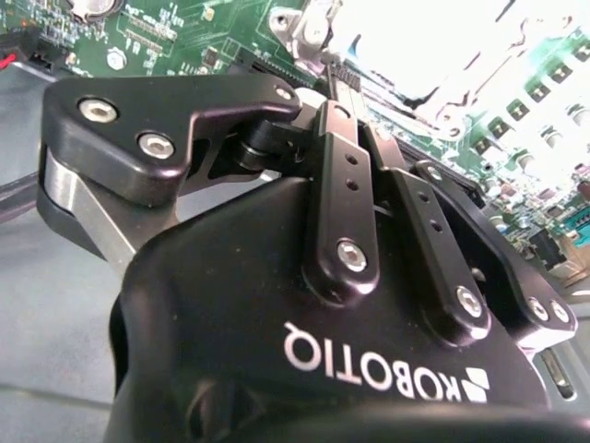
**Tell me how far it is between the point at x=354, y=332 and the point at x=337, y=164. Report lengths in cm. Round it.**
Roughly 4 centimeters.

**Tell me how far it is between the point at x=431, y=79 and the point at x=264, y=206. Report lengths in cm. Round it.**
Roughly 11 centimeters.

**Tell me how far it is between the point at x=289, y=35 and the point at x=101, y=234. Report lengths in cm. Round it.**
Roughly 11 centimeters.

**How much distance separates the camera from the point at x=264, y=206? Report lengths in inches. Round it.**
3 inches.

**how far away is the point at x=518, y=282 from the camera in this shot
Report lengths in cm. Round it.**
Somewhere near 9 centimeters.

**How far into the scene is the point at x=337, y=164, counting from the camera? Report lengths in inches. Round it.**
Maybe 3 inches.

